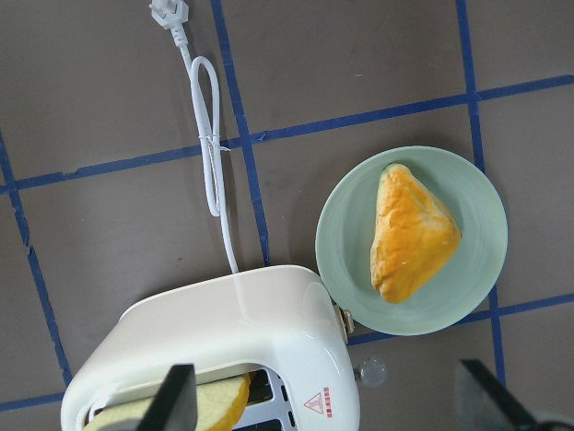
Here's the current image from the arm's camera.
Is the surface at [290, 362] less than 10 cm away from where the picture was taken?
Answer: no
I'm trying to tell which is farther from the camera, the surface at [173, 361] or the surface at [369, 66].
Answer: the surface at [369, 66]
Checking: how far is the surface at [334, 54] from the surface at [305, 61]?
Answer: approx. 3.0 cm
